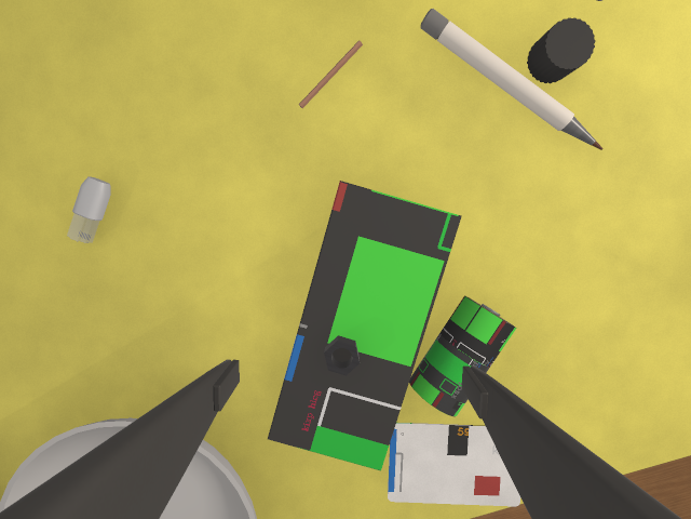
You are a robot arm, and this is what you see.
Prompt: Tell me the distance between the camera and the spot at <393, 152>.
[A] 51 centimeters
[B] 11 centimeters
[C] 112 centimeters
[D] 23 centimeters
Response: [D] 23 centimeters

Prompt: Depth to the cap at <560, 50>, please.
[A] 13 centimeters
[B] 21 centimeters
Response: [B] 21 centimeters

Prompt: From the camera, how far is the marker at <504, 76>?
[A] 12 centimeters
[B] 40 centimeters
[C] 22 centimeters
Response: [C] 22 centimeters

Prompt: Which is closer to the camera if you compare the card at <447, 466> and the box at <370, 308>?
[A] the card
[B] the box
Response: [B] the box

